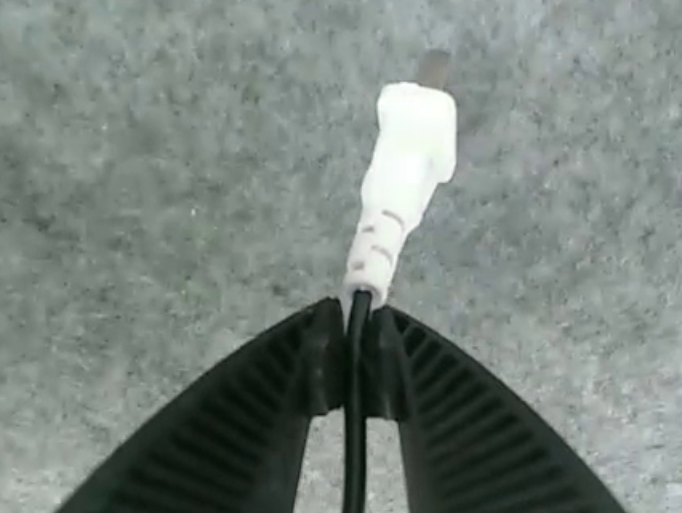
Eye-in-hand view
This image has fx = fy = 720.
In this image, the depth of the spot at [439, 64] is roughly 16.7 cm.
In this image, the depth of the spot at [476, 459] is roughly 9.4 cm.
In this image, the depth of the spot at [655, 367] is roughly 22.0 cm.
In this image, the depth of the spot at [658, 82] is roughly 17.8 cm.
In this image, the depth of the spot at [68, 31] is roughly 15.4 cm.
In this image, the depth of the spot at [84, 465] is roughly 20.3 cm.
